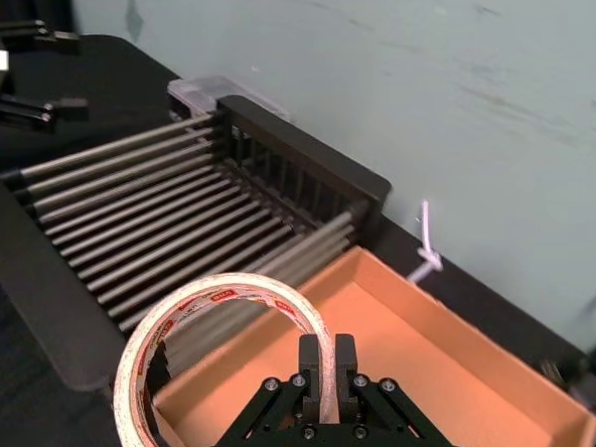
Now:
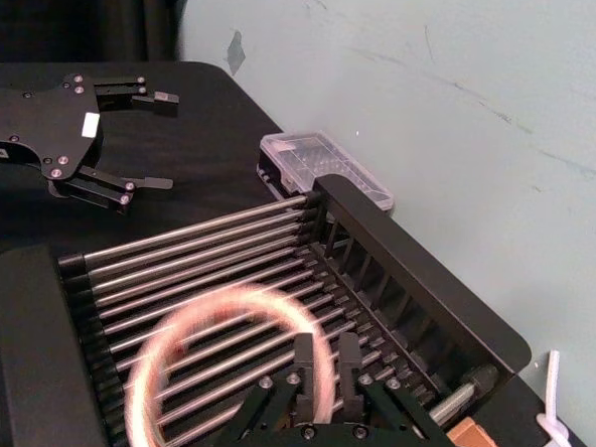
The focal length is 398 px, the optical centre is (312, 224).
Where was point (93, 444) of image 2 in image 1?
[59, 267]
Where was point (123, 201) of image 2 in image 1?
[44, 118]
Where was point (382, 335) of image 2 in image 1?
[291, 214]
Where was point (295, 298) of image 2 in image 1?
[217, 200]
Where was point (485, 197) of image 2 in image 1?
[356, 93]
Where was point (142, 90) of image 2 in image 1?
[42, 31]
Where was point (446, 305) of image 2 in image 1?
[327, 166]
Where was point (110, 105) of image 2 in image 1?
[14, 47]
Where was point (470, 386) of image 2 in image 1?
[348, 213]
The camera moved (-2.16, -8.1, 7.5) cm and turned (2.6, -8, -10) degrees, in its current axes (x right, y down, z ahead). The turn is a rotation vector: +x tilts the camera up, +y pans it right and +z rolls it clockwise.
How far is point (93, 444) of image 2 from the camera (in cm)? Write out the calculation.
Match in image 1: (59, 267)
Lens distortion: small
With the camera's turn undone = (59, 267) rotated by (-2.6, 8, 10) degrees = (125, 244)
Parallax in y = 244 - 444 = -200 px
Pixels from centre = 244 - 224 = 20 px
Depth = (focal length * move down - pixels from centre * move ahead) / parallax = (398 * (-8.1) - 20 * 7.5) / (-200) = (-3223.8 - 150) / (-200) = -3373.8 / (-200) = 16.9 cm
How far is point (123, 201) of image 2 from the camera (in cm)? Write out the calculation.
Match in image 1: (44, 118)
Lens distortion: small
With the camera's turn undone = (44, 118) rotated by (-2.6, 8, 10) degrees = (139, 108)
Parallax in y = 108 - 201 = -93 px
Pixels from centre = 108 - 224 = -116 px
Depth = (focal length * move down - pixels from centre * move ahead) / parallax = (398 * (-8.1) - (-116) * 7.5) / (-93) = (-3223.8 - (-870)) / (-93) = -2353.8 / (-93) = 25.3 cm
